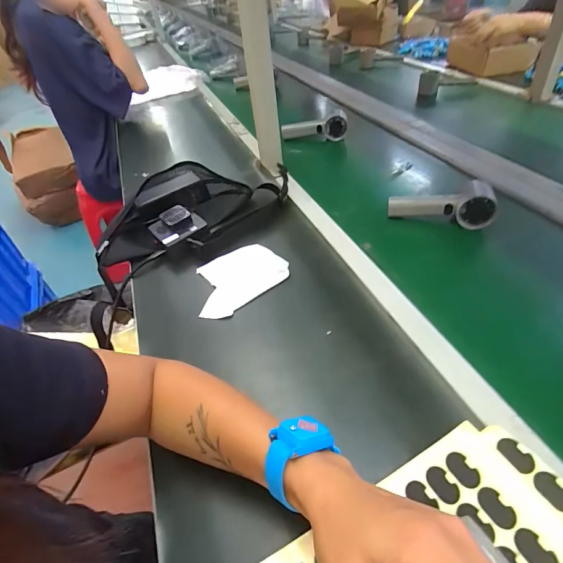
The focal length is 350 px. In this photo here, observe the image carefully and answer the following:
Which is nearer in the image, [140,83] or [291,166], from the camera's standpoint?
[291,166]

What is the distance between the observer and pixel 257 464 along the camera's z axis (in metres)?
0.252

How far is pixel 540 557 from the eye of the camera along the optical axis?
23.8 cm

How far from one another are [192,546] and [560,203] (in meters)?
0.674

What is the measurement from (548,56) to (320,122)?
612mm

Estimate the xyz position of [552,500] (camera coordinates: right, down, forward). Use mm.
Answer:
(207, 168, 257)

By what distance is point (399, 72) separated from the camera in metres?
1.163

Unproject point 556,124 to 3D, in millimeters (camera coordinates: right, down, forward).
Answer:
(675, -383, 842)

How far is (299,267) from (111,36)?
38.31 inches

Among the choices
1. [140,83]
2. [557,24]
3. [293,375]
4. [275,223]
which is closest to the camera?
[293,375]

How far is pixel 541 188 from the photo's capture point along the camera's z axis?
1.875 feet

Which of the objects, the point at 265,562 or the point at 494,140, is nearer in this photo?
the point at 265,562

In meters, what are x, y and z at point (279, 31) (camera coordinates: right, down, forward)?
(-0.012, -1.466, 2.074)

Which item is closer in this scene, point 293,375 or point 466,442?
point 466,442

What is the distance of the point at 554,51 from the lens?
0.868 meters

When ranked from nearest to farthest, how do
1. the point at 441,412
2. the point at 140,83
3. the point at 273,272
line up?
the point at 441,412
the point at 273,272
the point at 140,83

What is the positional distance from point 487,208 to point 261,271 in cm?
35.4

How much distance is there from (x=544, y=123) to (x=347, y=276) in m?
0.792

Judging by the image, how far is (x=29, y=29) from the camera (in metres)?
1.053

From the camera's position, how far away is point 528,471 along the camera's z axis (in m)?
0.274

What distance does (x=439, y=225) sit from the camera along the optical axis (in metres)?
0.548

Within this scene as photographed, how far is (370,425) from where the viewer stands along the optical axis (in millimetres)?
360

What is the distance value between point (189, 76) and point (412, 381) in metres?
1.443
